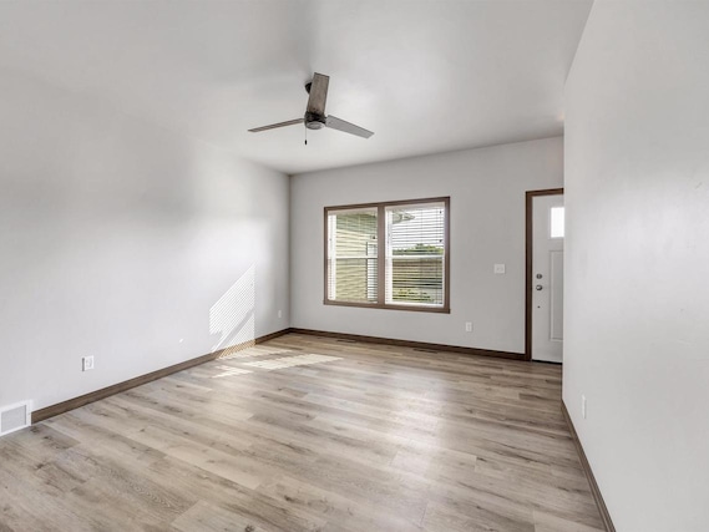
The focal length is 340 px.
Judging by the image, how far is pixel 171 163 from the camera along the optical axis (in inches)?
147

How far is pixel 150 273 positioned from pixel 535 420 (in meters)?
3.84

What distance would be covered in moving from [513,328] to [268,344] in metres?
3.43

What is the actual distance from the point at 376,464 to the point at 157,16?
3034 mm

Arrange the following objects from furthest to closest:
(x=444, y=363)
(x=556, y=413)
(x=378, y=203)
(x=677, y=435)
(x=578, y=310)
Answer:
(x=378, y=203)
(x=444, y=363)
(x=556, y=413)
(x=578, y=310)
(x=677, y=435)

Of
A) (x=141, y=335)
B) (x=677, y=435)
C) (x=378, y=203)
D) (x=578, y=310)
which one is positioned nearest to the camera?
(x=677, y=435)

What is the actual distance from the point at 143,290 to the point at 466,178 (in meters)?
4.08

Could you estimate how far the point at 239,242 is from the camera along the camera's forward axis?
4.73 meters

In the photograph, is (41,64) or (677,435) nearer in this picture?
(677,435)

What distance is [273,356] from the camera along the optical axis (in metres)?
4.43

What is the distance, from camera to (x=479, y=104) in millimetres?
3186

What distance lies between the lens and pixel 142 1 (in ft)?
6.19

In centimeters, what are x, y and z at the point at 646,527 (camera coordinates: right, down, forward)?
(97, 87, 115)

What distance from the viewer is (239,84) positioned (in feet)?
9.08

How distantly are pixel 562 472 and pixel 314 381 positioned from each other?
222 cm

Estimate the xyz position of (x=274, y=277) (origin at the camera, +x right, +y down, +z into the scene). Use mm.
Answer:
(-1290, 185, 5432)

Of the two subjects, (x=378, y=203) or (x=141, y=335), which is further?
(x=378, y=203)

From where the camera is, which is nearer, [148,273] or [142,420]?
[142,420]

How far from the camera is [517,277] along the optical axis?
14.0 feet

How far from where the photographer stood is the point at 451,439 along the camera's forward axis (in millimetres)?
2395

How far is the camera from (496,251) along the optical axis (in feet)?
14.4

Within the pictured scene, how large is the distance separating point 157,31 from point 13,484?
9.37ft

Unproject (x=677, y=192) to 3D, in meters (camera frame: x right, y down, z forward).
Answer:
(0.93, -0.21, 0.99)
